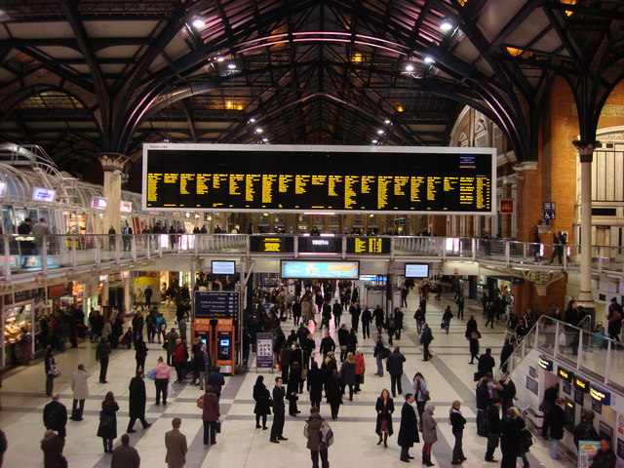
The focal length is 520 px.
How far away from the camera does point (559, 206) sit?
924 inches

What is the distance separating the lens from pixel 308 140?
68.9 m

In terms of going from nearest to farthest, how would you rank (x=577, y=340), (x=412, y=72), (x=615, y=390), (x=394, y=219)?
(x=615, y=390)
(x=577, y=340)
(x=412, y=72)
(x=394, y=219)

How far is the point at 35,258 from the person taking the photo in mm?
11766

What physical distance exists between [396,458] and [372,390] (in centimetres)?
442

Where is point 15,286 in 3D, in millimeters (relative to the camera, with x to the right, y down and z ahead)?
(-6398, 1124, 11305)

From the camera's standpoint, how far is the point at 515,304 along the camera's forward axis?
83.9ft

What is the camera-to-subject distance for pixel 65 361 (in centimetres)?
1752

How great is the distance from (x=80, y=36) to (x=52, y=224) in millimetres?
7835

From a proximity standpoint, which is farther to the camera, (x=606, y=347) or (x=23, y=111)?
(x=23, y=111)

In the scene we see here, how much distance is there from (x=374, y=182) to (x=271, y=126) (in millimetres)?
31833

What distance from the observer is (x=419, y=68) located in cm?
2908

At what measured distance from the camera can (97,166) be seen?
163ft

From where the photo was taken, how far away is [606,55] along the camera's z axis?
1702cm

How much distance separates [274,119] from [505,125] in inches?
965

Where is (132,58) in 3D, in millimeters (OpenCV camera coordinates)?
(-8090, -7915, 23594)

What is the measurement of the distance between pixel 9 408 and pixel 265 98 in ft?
100

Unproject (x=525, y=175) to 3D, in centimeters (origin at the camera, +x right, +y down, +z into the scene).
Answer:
(1001, -277, 2466)

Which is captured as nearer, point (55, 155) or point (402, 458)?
point (402, 458)

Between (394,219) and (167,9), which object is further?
(394,219)

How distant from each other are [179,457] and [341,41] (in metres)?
24.1

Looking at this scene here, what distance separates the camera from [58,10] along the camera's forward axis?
18672 mm

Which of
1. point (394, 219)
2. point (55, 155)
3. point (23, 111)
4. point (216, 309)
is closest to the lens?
point (216, 309)
